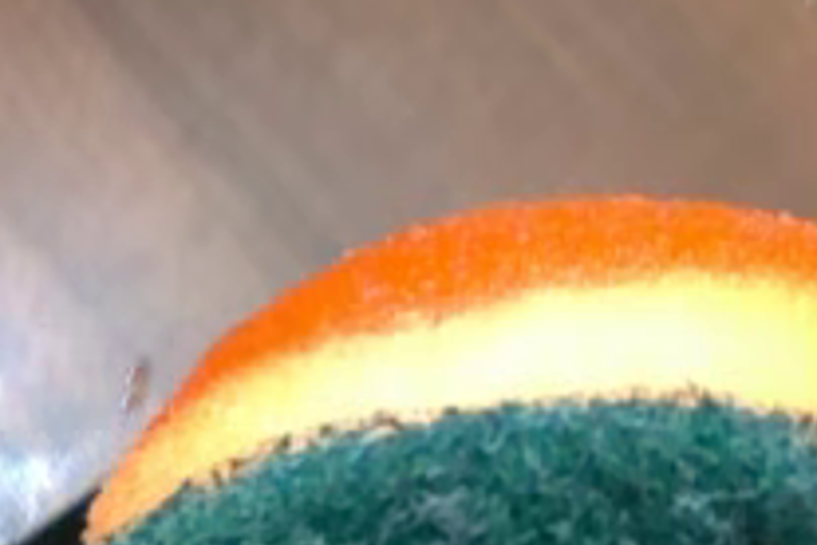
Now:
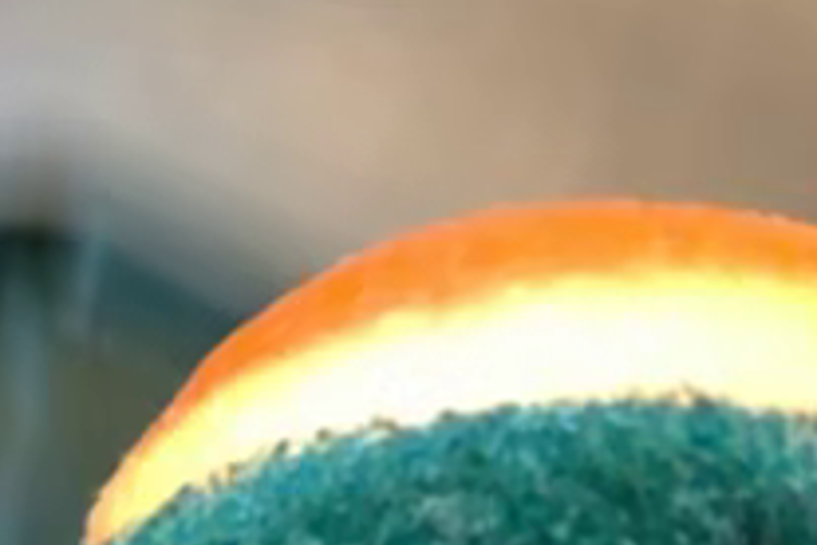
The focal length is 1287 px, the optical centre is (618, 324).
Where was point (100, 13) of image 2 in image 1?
[506, 197]
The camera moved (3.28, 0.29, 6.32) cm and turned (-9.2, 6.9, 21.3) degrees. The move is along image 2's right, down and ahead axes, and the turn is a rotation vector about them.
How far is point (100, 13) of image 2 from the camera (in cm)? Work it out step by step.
In image 1: (506, 197)
Lens distortion: small
Without the rotation = (506, 197) rotated by (9.2, -6.9, -21.3) degrees = (266, 65)
Disparity in x = 266 - 100 = 166 px
Pixels from centre = 266 - 618 = -352 px
Depth = (focal length * move right - pixels from centre * move ahead) / disparity = (1287 * 3.28 - (-352) * 6.32) / 166 = (4221.36 - (-2224.64)) / 166 = 6446 / 166 = 38.8 cm
